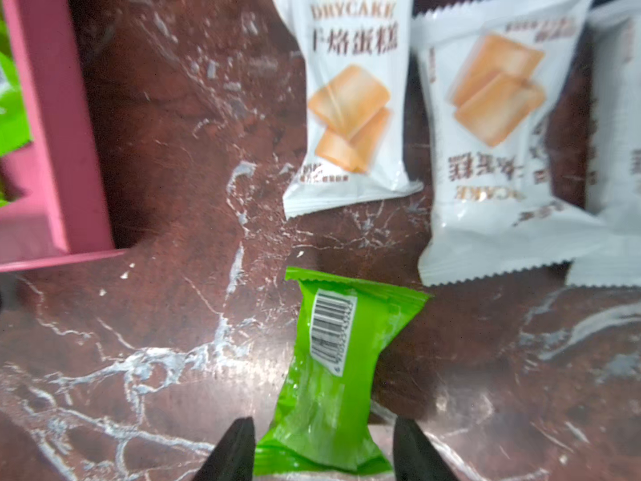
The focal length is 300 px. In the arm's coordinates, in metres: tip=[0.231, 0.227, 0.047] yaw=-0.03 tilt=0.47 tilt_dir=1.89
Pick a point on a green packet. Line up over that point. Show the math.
Green packet: at (354, 314)
Where the gripper would land: (327, 420)
Gap right in the picture ≈ 0.009 m
Gap up in the picture ≈ 0.034 m
Picture right, in the arm's axes = (cos(yaw), sin(yaw)) = (cos(-0.03), sin(-0.03)) = (1.000, -0.030)
Picture up, in the arm's axes = (-sin(yaw), cos(yaw)) = (0.030, 1.000)
Move = gap right · picture right + gap up · picture up = 0.009 · (1.000, -0.030) + 0.034 · (0.030, 1.000) = (0.010, 0.034) m
Target = tip + move = (0.231, 0.227) + (0.010, 0.034) = (0.241, 0.261) m
Length of the move = √(0.010² + 0.034²) = 0.035 m
Lined up already (within 0.02 m)? 0.035 ≥ 0.02, so no
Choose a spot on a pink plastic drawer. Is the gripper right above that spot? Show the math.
Pink plastic drawer: at (54, 186)
Where the gripper would land: (327, 420)
Gap right in the picture ≈ -0.095 m
Gap up in the picture ≈ 0.074 m
Picture right, in the arm's axes = (cos(yaw), sin(yaw)) = (cos(-0.03), sin(-0.03)) = (1.000, -0.030)
Picture up, in the arm's axes = (-sin(yaw), cos(yaw)) = (0.030, 1.000)
Move = gap right · picture right + gap up · picture up = -0.095 · (1.000, -0.030) + 0.074 · (0.030, 1.000) = (-0.093, 0.077) m
Target = tip + move = (0.231, 0.227) + (-0.093, 0.077) = (0.138, 0.304) m
Length of the move = √((-0.093)² + 0.077²) = 0.121 m
Lined up (within 0.02 m)? 0.121 ≥ 0.02, so no
